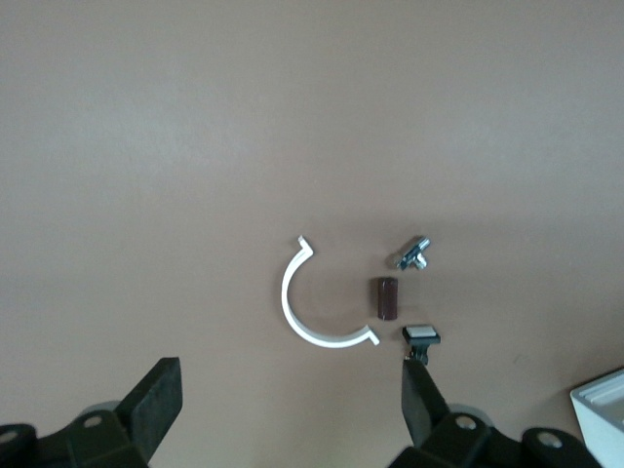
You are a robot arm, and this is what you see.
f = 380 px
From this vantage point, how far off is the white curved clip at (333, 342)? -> about 571 millimeters
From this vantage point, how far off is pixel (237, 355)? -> about 581 millimeters
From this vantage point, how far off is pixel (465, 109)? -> about 545 millimeters
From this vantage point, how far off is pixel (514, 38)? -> about 534 millimeters
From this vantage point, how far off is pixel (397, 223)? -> about 566 millimeters
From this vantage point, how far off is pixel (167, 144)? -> about 522 millimeters
